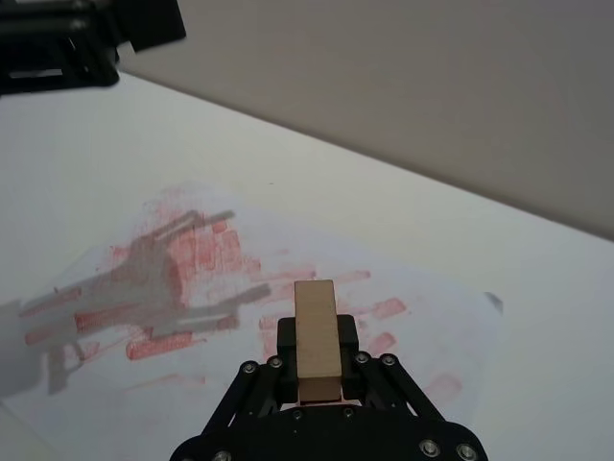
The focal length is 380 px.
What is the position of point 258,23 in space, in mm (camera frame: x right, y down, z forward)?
(-46, -201, 364)

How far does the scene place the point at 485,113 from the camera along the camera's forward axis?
0.28 metres

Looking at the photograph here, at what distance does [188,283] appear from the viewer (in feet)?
0.89

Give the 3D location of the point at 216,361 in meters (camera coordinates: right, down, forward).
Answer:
(-0.055, 0.080, 0.231)

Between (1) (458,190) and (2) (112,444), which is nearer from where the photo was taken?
(2) (112,444)

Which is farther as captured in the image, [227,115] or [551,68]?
[227,115]

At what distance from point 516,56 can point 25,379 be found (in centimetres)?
37.2

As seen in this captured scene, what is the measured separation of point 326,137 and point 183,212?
0.17 metres

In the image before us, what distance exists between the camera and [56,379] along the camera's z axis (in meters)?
0.23

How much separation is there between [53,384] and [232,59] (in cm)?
34.8

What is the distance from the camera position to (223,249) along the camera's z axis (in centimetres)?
29.5

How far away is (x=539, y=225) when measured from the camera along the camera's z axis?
29.7 cm

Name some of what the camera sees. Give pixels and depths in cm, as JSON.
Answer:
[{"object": "stamp", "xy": [317, 329], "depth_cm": 15.8}]

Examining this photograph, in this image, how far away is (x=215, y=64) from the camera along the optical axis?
1.436 ft

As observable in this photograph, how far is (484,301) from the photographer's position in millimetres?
254

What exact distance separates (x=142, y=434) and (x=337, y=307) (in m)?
0.14

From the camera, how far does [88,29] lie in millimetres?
114

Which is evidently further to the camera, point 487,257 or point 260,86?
point 260,86
